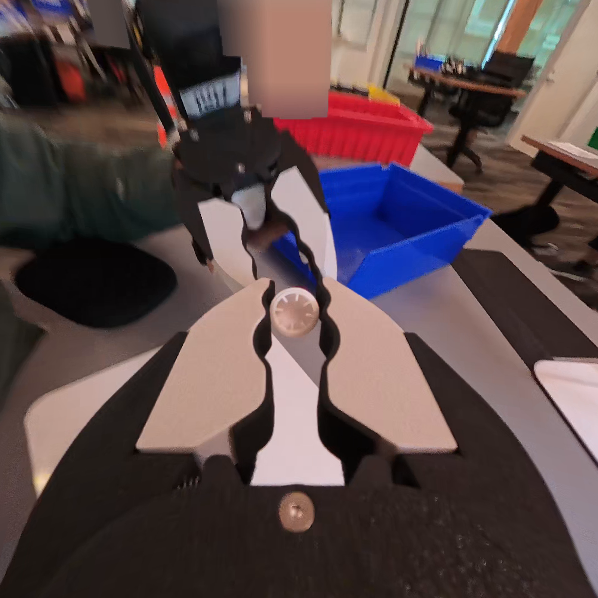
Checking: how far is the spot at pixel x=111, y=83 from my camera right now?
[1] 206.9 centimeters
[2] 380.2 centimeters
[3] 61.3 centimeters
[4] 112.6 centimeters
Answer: 2
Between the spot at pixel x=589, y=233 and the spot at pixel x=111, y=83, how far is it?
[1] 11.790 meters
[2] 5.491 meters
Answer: 2
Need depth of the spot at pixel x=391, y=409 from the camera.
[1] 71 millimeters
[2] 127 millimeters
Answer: 1
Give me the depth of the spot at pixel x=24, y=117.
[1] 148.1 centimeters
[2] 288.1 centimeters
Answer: 2
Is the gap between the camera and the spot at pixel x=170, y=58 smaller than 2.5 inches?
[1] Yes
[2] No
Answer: 2
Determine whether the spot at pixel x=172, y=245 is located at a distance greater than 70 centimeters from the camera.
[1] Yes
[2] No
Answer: 2
